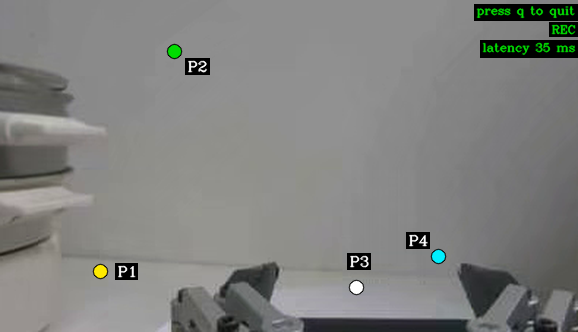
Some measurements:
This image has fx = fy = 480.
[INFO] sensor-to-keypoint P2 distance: 28.4 inches
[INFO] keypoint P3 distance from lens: 24.8 inches
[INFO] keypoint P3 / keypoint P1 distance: 13.5 inches
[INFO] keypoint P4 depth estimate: 27.7 inches
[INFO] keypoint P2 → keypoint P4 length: 19.5 inches
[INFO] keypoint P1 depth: 26.7 inches
